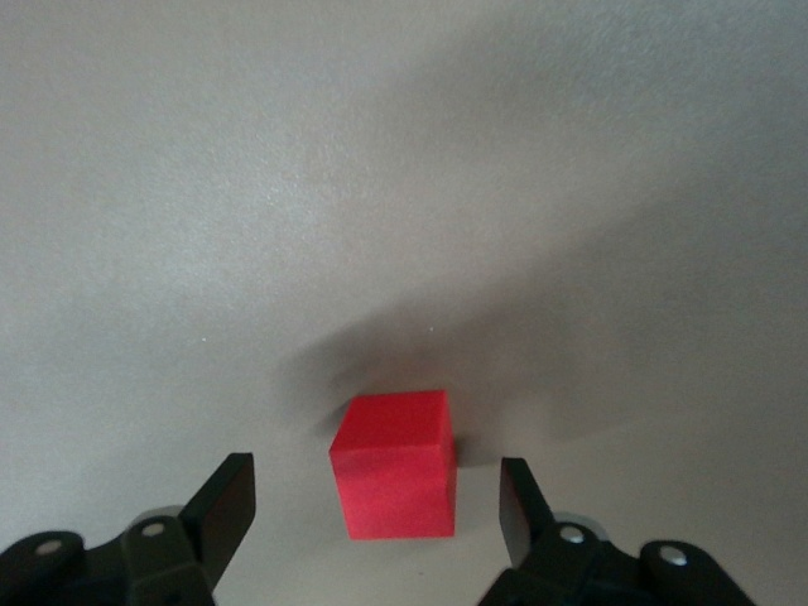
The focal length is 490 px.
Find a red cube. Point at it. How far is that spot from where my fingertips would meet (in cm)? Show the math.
Where the fingertips would meet: pixel (377, 493), depth ≈ 16.4 cm
Red cube: pixel (392, 453), depth ≈ 15.6 cm
Ahead = object depth - fingertip depth = 15.6 - 16.4 = -0.8 cm
Right of the fingertips ≈ 0.5 cm
Down from the fingertips ≈ -1.6 cm
Total distance = √(ahead² + right² + down²) = √((-0.8)² + 0.5² + (-1.6)²) = 1.9 cm
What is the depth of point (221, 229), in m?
0.17
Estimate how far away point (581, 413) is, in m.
0.18
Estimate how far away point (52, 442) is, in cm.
21.2
